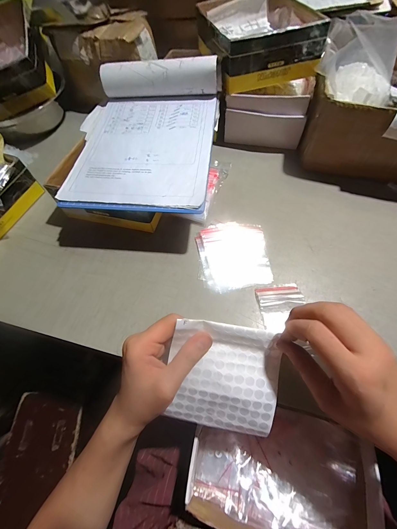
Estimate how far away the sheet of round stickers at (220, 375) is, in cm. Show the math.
Edge pixels: (167, 362), (278, 380)
Actual size ~ 12.4 cm
Size in pixels = sqrt((278 - 167)**2 + (380 - 362)**2) = 112 px
Focal length ~ 230 px
Distance = focal length * actual size / size in pixels = 230 * 12.4 / 112 = 25.5 cm
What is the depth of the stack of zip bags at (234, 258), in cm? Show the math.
Edge pixels: (199, 276), (269, 263)
Actual size ~ 11.1 cm
Size in pixels = sqrt((269 - 199)**2 + (276 - 263)**2) = 71 px
Distance = focal length * actual size / size in pixels = 230 * 11.1 / 71 = 36.0 cm
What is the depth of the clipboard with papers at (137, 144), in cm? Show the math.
Edge pixels: (57, 191), (206, 190)
Actual size ~ 23.7 cm
Size in pixels = sqrt((206 - 57)**2 + (191 - 190)**2) = 149 px
Distance = focal length * actual size / size in pixels = 230 * 23.7 / 149 = 36.6 cm
